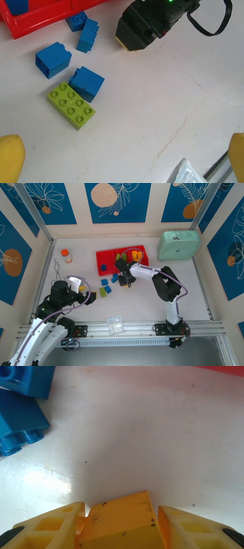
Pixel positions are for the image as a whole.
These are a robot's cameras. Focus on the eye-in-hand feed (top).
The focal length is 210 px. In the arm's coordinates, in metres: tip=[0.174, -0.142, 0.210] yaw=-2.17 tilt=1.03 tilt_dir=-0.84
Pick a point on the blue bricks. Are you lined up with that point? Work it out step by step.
Blue bricks: at (53, 59)
Going straight down, the gripper lands at: (67, 174)
Error right in the image ≈ -0.043 m
Error up in the image ≈ 0.139 m
Image right, in the arm's axes = (cos(yaw), sin(yaw)) = (cos(-2.17), sin(-2.17)) = (-0.564, -0.826)
Image up, in the arm's axes = (-sin(yaw), cos(yaw)) = (0.826, -0.564)
Move = error right × image right + error up × image up = -0.043 × (-0.564, -0.826) + 0.139 × (0.826, -0.564) = (0.139, -0.043) m
Target = tip + move = (0.174, -0.142) + (0.139, -0.043) = (0.313, -0.185) m
Length of the move = √(0.139² + (-0.043)²) = 0.145 m
Lined up (within 0.02 m)? 0.145 ≥ 0.02, so no
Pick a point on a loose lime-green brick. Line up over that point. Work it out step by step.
Loose lime-green brick: at (71, 105)
Going straight down, the gripper lands at: (67, 174)
Error right in the image ≈ -0.008 m
Error up in the image ≈ 0.081 m
Image right, in the arm's axes = (cos(yaw), sin(yaw)) = (cos(-2.17), sin(-2.17)) = (-0.564, -0.826)
Image up, in the arm's axes = (-sin(yaw), cos(yaw)) = (0.826, -0.564)
Move = error right × image right + error up × image up = -0.008 × (-0.564, -0.826) + 0.081 × (0.826, -0.564) = (0.071, -0.039) m
Target = tip + move = (0.174, -0.142) + (0.071, -0.039) = (0.245, -0.181) m
Length of the move = √(0.071² + (-0.039)²) = 0.081 m
Lined up to begin with (within 0.02 m)? 0.081 ≥ 0.02, so no
